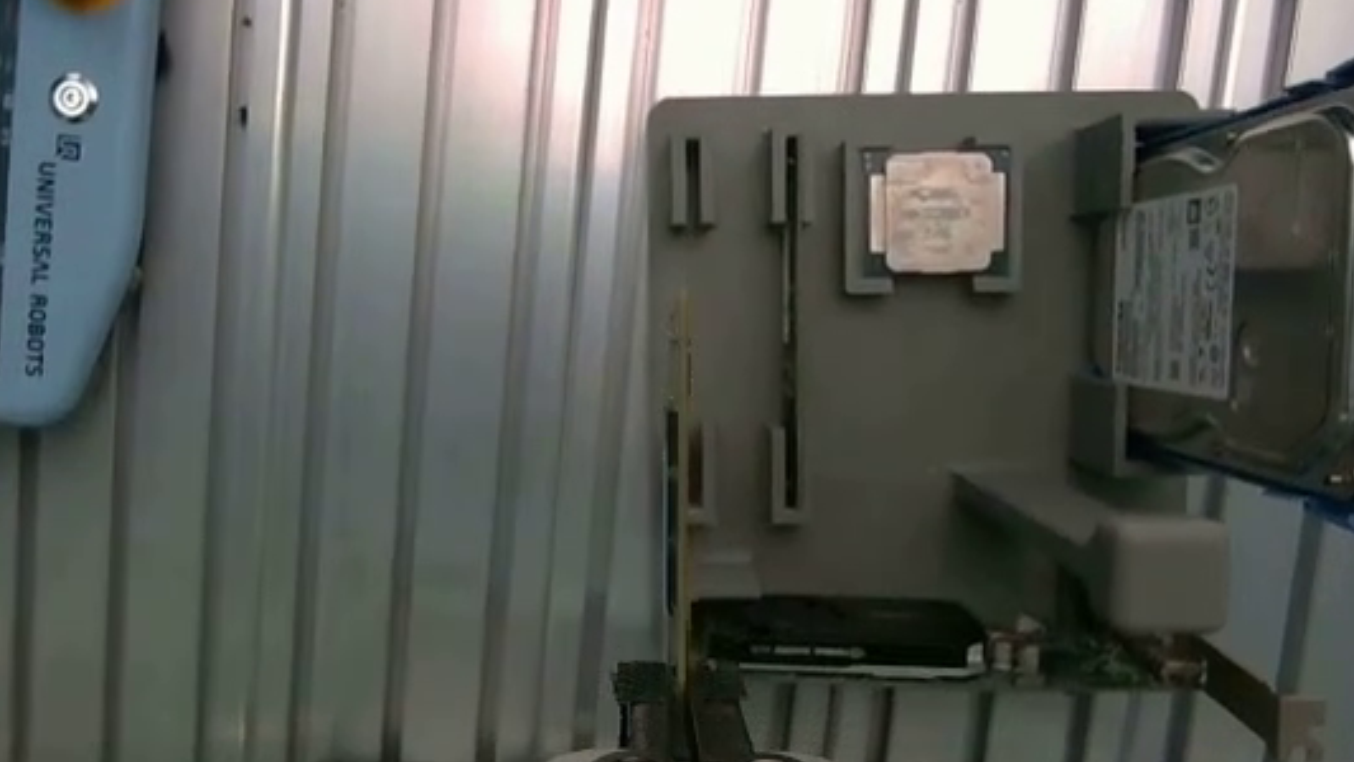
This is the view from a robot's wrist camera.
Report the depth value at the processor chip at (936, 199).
36.5 centimeters
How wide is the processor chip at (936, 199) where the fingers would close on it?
4.8 centimeters
